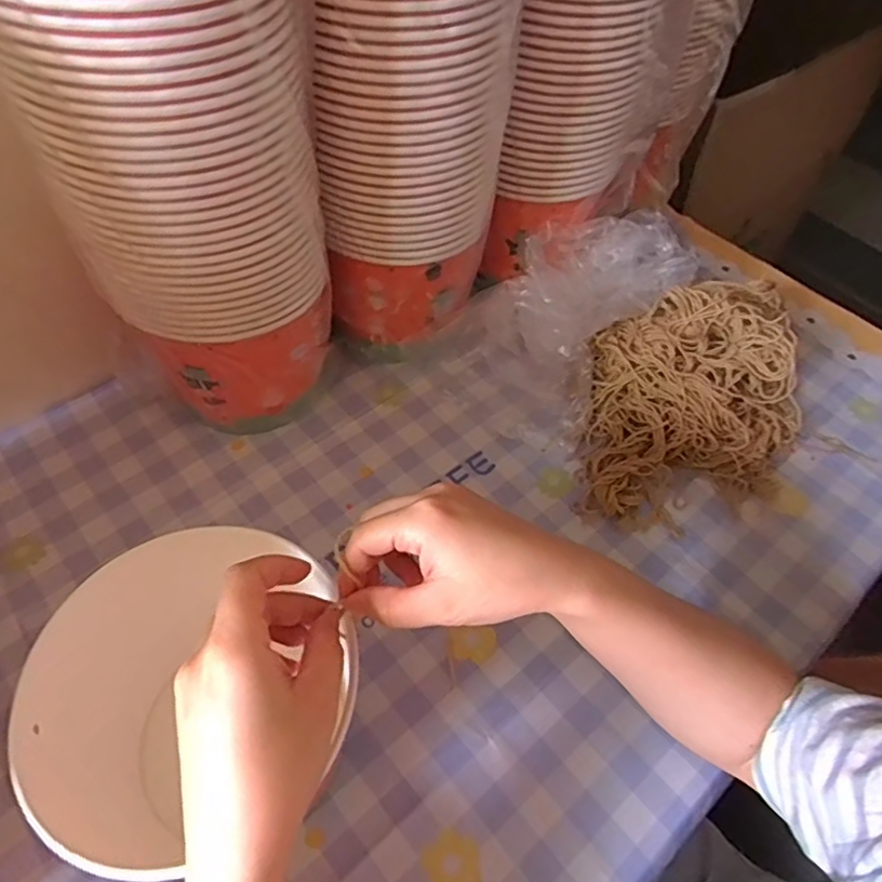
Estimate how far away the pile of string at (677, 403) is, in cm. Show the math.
Edges: (669, 291), (669, 526)
True size ≈ 20.6 cm
Size in pixels = 526 - 291 = 235 px
Focal length ≈ 630 px
Depth = focal length * true size / size in pixels = 630 * 20.6 / 235 = 55.2 cm
